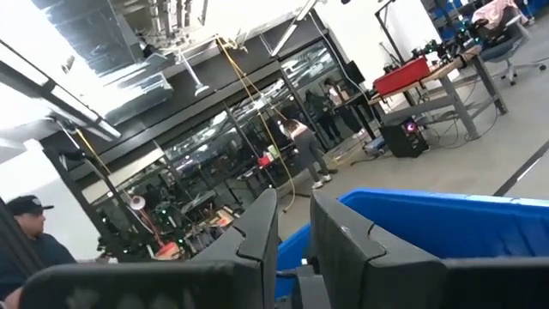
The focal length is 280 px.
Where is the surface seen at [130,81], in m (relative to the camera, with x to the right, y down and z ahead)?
(-1.882, -0.950, 3.692)

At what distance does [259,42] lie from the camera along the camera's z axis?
16.711ft

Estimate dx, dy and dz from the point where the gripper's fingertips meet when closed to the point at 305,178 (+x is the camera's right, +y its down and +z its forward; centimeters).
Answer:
(60.7, 46.6, 507.1)

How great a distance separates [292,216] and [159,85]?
9.179 ft

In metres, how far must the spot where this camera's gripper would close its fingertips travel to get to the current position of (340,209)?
0.03

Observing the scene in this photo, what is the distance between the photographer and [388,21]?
4.06m

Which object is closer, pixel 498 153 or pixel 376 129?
pixel 498 153

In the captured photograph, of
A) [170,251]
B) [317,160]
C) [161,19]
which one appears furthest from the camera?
[317,160]

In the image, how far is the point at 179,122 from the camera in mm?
4885

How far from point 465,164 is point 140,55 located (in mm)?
3496

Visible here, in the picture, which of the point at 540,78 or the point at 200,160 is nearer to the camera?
the point at 540,78

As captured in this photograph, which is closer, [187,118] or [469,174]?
[469,174]

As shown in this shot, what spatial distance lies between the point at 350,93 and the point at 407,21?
51.03 inches

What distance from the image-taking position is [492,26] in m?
3.51

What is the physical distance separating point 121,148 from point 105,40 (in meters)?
2.63

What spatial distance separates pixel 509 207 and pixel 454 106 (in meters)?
3.22

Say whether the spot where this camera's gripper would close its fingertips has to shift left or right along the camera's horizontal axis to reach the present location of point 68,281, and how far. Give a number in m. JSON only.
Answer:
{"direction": "left", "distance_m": 0.036}

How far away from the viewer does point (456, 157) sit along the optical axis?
9.285 feet

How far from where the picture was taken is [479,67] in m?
3.15

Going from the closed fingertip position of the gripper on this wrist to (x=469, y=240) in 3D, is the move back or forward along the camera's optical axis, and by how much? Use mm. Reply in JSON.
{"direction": "forward", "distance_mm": 322}

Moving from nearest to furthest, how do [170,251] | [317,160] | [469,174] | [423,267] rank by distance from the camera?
[423,267] < [170,251] < [469,174] < [317,160]

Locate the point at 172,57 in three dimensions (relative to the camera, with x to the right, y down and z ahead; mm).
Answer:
(-1288, -1236, 3603)

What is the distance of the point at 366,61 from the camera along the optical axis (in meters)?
4.57

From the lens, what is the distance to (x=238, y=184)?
16.262 ft

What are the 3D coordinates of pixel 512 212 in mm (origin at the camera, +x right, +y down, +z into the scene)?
(301, 75, 346)

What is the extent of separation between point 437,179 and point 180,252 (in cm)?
237.2

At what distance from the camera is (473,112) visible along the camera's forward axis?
3086 millimetres
